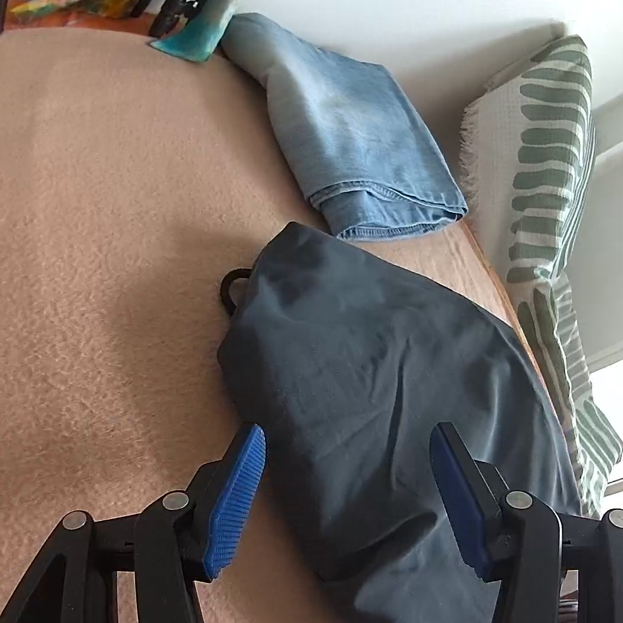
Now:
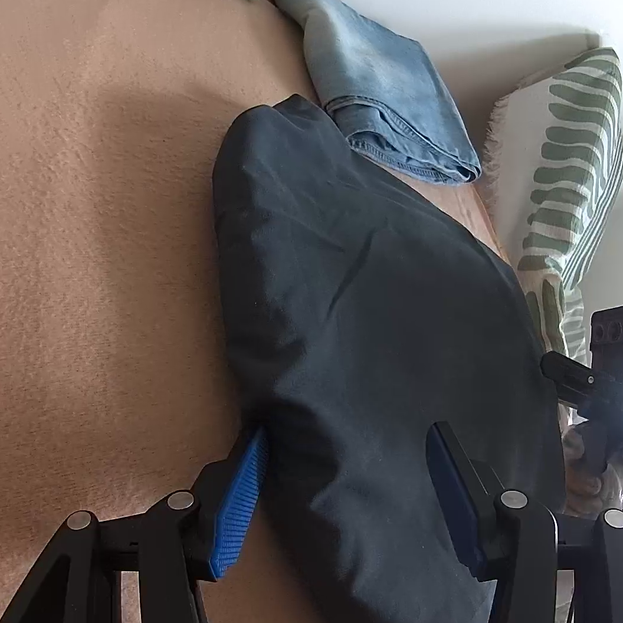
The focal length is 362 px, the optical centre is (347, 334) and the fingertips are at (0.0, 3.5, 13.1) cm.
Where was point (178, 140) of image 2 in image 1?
[175, 332]
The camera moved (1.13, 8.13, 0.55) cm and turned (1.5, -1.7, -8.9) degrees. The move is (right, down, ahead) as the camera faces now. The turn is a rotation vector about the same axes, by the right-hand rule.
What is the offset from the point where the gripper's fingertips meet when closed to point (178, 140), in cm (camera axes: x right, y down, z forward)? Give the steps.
Same point in image 1: (175, 332)
Lens distortion: too large to triangulate
Depth ≈ 13.6 cm
Right of the camera ≈ -7.8 cm
Down from the camera ≈ -8.9 cm
Offset = (right, down, depth) - fingertips = (-7.8, -8.9, 13.6) - (0.0, 3.5, 13.1) = (-7.8, -12.4, 0.5) cm
Between the fingers? no
